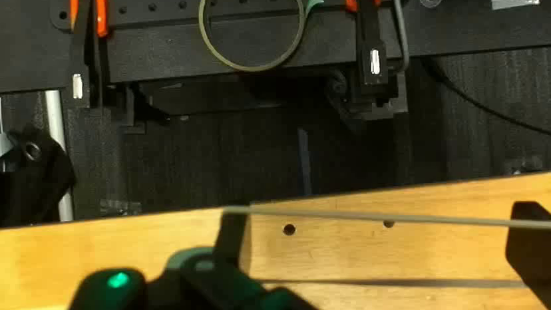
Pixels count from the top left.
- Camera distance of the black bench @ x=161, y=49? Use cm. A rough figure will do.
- 46cm
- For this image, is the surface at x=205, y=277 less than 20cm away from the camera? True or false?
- True
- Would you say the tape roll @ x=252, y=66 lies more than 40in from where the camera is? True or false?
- False
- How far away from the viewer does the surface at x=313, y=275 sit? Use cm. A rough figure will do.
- 40cm
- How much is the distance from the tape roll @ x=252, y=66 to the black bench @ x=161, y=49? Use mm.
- 88mm
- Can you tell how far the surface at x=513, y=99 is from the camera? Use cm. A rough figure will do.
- 119cm
